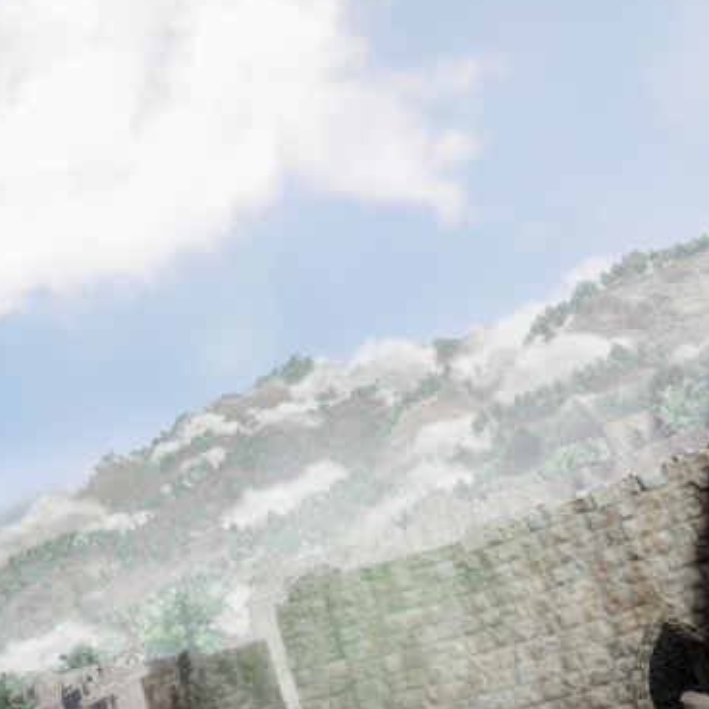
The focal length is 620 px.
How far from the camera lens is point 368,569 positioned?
14.6 metres

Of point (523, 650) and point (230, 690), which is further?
point (230, 690)

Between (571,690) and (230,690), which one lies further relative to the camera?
(230,690)

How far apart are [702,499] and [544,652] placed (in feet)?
15.0

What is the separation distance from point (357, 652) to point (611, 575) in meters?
5.84

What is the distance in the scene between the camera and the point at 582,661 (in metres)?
13.3

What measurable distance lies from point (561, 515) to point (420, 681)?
193 inches

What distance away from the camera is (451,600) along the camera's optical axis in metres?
14.1

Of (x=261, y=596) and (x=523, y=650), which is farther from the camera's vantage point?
(x=261, y=596)

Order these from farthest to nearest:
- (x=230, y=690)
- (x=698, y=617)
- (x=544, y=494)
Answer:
(x=544, y=494) > (x=230, y=690) > (x=698, y=617)

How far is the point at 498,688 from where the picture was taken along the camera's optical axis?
13.5 m

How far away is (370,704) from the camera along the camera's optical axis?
13761 mm

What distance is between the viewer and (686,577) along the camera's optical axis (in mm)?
13415

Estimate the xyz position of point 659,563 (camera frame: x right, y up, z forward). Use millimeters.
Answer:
(6220, -4511, 13573)

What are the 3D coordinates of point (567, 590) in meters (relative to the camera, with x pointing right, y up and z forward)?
(4.49, -5.26, 13.77)

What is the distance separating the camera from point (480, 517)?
6104cm

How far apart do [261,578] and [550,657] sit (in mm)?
68924

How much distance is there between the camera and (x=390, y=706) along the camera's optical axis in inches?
539

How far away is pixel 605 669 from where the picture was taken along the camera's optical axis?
13234 mm

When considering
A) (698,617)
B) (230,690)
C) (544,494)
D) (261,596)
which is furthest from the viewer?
(261,596)

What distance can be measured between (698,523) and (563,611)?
328 centimetres

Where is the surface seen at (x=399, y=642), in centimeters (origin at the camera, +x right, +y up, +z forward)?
(96, -680, 1404)

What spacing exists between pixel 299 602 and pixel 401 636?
2.48 meters
